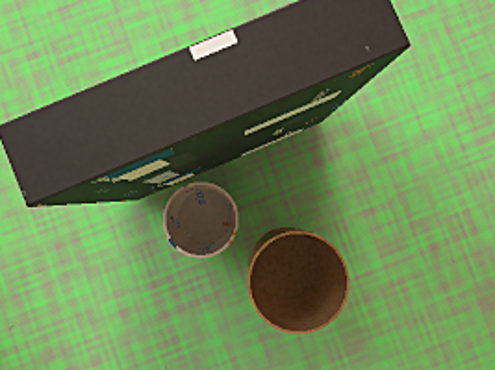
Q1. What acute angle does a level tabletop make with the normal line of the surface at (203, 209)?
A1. 90 deg

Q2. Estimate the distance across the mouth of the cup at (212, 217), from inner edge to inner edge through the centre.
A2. 1.7 inches

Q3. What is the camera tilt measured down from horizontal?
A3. 89 deg

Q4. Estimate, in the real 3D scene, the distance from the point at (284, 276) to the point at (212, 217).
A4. 2.7 inches

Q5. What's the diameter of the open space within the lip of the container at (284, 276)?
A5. 2.2 inches

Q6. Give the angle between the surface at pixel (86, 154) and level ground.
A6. 0 deg

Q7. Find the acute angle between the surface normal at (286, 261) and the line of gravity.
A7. 0 deg

